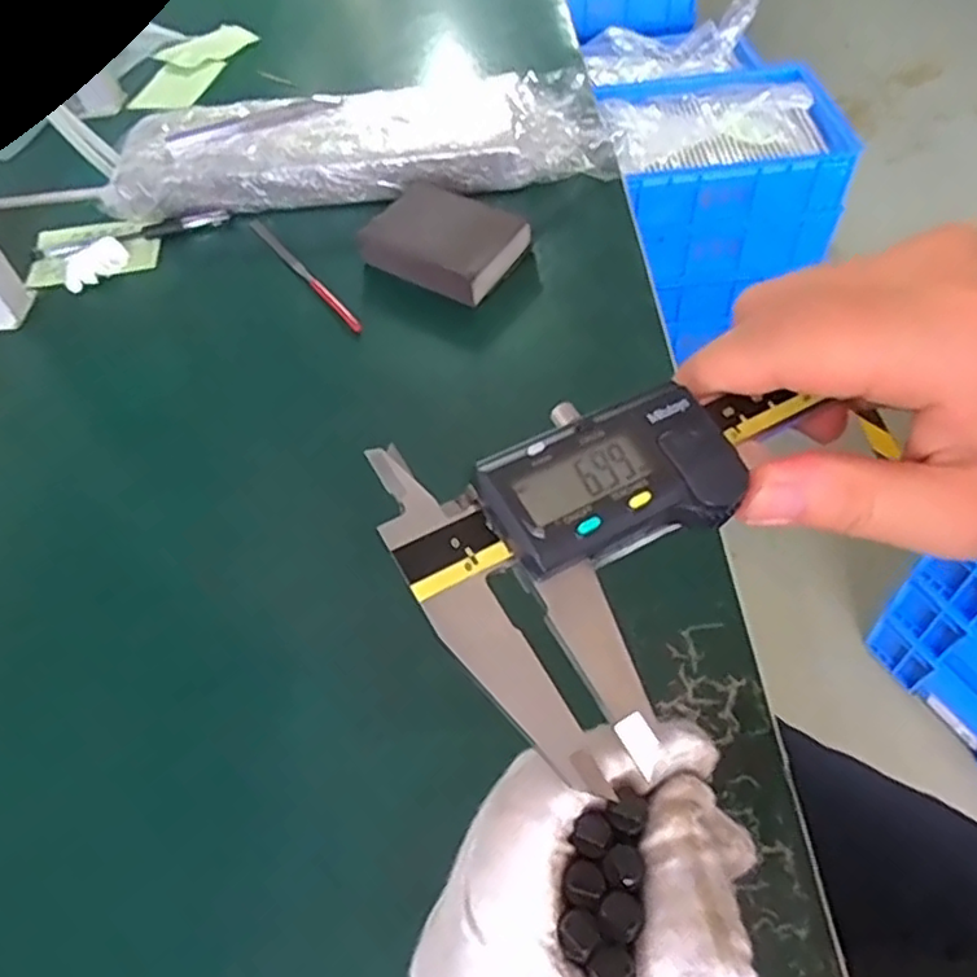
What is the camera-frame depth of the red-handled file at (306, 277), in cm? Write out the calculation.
Edges: (251, 220), (361, 332)
Actual size parallel to the image plane ≈ 11.0 cm
Size in pixels = √((361 − 251)² + (332 − 220)²) = 157 px
Focal length ≈ 770 px
Depth = focal length × actual size ÷ size in pixels = 770 × 11.0 ÷ 157 = 53.9 cm
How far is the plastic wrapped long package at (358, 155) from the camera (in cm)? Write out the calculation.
Edges: (114, 174), (603, 120)
Actual size parallel to the image plane ≈ 36.9 cm
Size in pixels = √((603 − 114)² + (174 − 120)²) = 492 px
Depth = focal length × actual size ÷ size in pixels = 770 × 36.9 ÷ 492 = 57.8 cm
